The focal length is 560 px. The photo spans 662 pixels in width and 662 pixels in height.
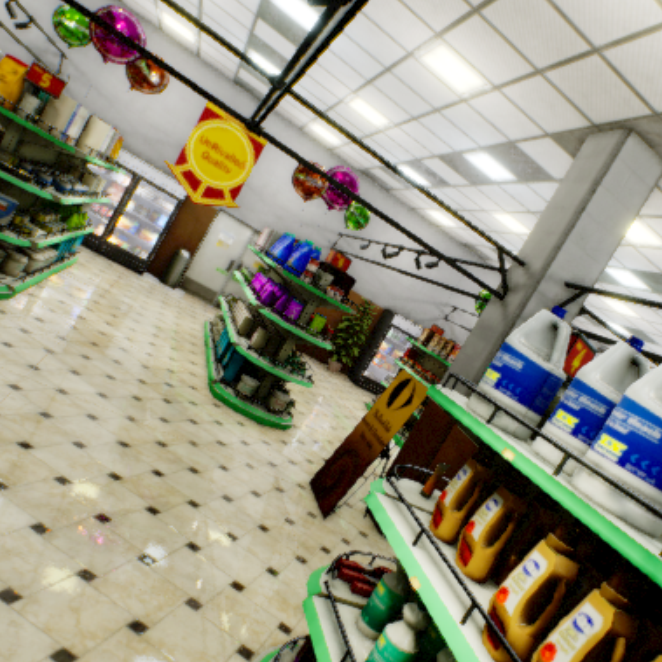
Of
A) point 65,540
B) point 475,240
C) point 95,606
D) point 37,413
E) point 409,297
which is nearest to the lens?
point 95,606

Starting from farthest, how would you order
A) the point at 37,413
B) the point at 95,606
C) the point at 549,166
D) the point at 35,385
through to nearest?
the point at 549,166 → the point at 35,385 → the point at 37,413 → the point at 95,606

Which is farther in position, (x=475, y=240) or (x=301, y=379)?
(x=475, y=240)

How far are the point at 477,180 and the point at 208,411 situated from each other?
6.28m

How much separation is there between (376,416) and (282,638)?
2952mm

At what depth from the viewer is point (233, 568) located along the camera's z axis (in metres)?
3.98

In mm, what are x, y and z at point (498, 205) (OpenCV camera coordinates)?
(3265, -2381, 10583)

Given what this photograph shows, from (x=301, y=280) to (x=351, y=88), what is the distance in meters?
3.84

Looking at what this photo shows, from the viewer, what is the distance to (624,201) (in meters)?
5.68

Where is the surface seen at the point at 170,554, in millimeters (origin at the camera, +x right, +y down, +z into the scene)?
(-1044, 1503, 3790)

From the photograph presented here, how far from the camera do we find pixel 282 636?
3.49 m

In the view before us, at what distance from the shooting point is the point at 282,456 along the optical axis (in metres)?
6.77

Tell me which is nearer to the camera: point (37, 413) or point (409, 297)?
point (37, 413)

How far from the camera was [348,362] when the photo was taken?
15165mm

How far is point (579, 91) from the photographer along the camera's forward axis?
5.53m

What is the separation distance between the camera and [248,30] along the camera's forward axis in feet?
32.8

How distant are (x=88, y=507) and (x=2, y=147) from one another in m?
4.65

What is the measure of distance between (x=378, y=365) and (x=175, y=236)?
20.2ft

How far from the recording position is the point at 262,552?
173 inches

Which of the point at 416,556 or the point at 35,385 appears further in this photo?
the point at 35,385

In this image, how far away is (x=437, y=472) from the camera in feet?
9.73

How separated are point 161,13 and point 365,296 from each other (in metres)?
7.82

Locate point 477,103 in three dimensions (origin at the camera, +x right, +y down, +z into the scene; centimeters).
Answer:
(192, -287, 719)
